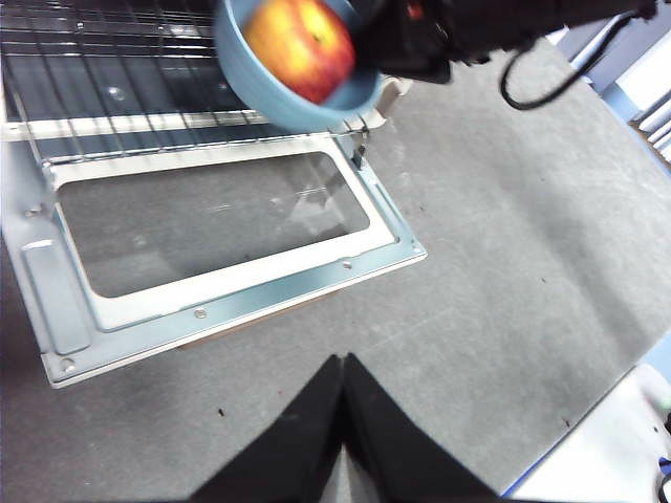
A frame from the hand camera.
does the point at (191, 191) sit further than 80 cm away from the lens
No

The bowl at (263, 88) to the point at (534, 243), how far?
41.0 cm

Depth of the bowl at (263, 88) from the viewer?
30.9 cm

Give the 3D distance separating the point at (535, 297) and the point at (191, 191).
37.9 cm

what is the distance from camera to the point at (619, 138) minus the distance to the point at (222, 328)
58.5 cm

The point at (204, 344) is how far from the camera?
33.8 cm

